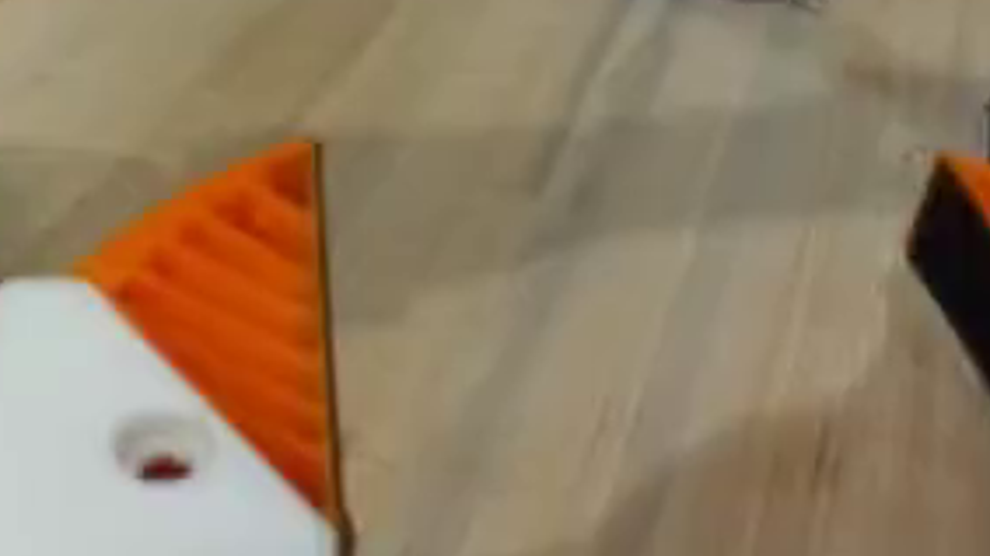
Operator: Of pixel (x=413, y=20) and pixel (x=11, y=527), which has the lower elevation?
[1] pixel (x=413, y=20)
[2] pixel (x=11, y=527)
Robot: 1
